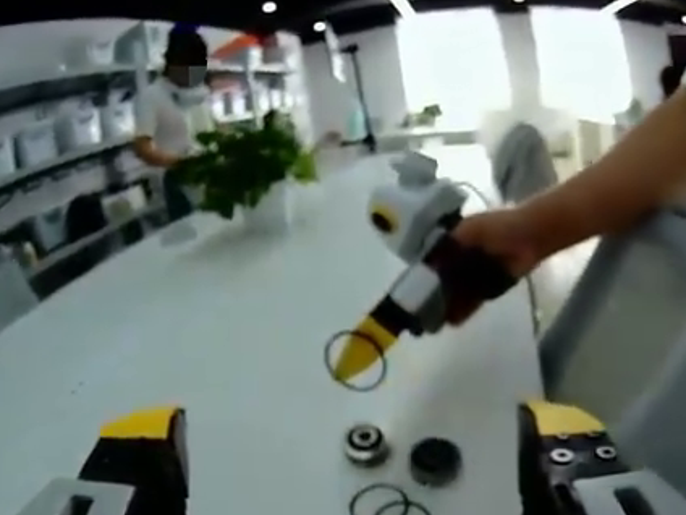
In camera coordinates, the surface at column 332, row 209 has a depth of 1007 mm.
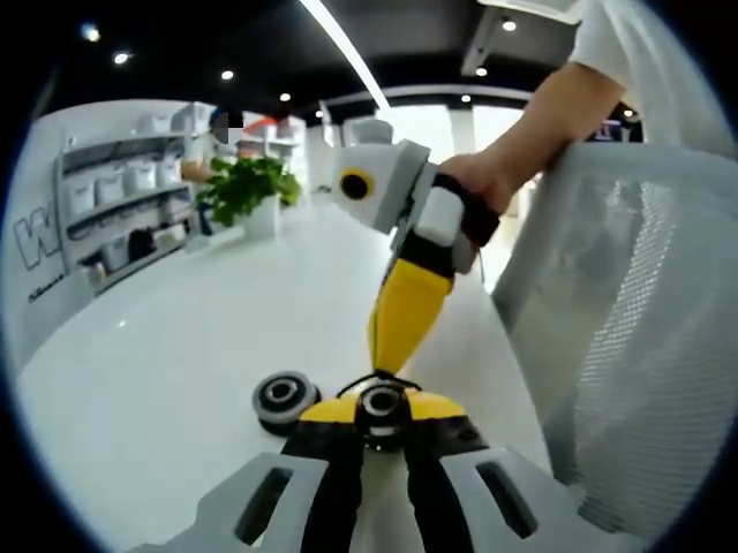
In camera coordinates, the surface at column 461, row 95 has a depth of 3678 mm.
